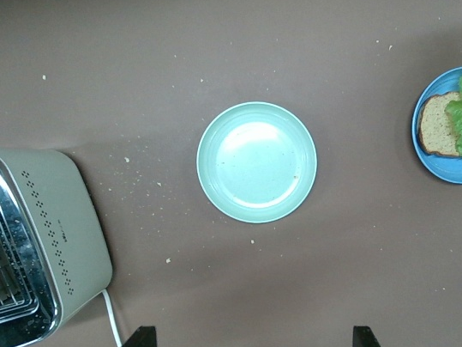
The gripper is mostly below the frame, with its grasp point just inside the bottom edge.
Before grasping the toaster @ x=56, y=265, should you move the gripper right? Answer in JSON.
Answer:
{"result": false}
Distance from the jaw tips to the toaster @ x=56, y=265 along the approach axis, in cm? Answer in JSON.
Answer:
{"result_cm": 24.6}
